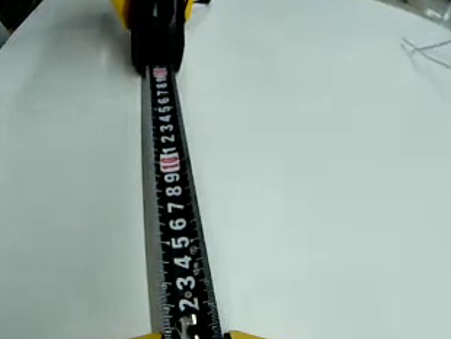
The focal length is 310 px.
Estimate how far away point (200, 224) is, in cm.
15.6
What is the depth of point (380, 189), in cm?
18.3
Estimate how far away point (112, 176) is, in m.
0.18
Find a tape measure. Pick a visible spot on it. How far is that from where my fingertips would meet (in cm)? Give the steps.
Where the fingertips would meet: at (205, 320), depth ≈ 12.5 cm
Tape measure: at (178, 255), depth ≈ 14.4 cm
Ahead = object depth - fingertip depth = 14.4 - 12.5 = 1.9 cm
Right of the fingertips ≈ -1.3 cm
Down from the fingertips ≈ -2.6 cm
Distance = √(ahead² + right² + down²) = √(1.9² + (-1.3)² + (-2.6)²) = 3.5 cm
